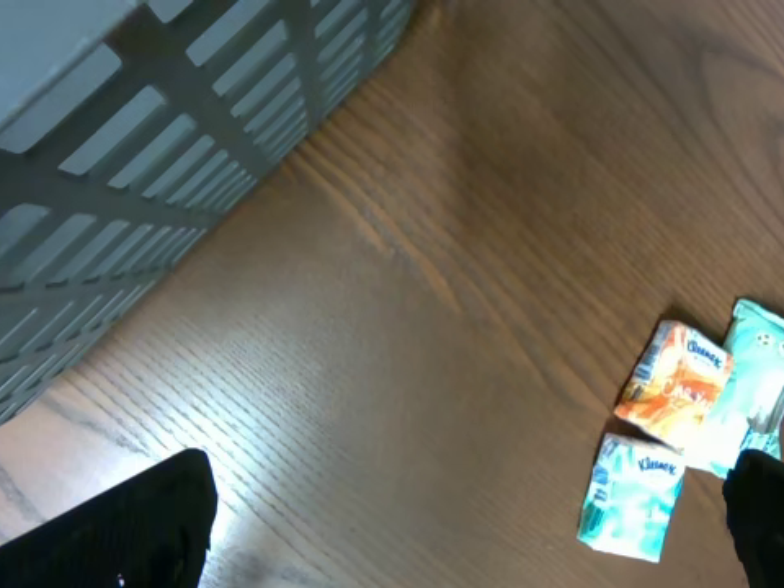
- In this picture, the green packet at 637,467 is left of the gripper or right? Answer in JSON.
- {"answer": "right"}
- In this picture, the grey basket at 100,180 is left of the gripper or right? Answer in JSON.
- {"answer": "left"}
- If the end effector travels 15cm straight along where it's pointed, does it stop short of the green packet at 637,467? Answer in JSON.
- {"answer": true}
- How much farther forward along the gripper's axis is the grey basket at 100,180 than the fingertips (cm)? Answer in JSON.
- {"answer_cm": 5.9}
